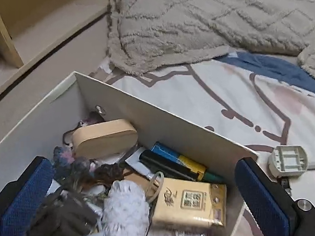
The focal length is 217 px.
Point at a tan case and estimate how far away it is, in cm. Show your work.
Position in the image: (106, 138)
Opposite edges: (100, 122), (107, 157)
Size in pixels = sqrt((107 - 100)^2 + (157 - 122)^2) = 36 px
Real size ≈ 4.7 cm
Distance = focal length * real size / size in pixels = 217 * 4.7 / 36 = 28.3 cm
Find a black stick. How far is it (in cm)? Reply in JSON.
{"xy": [167, 166], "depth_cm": 25.7}
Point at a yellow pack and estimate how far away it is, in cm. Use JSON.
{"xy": [190, 204], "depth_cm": 19.7}
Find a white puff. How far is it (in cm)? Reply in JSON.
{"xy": [125, 210], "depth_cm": 19.0}
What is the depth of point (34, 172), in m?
0.09
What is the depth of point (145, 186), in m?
0.23
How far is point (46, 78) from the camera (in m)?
0.49
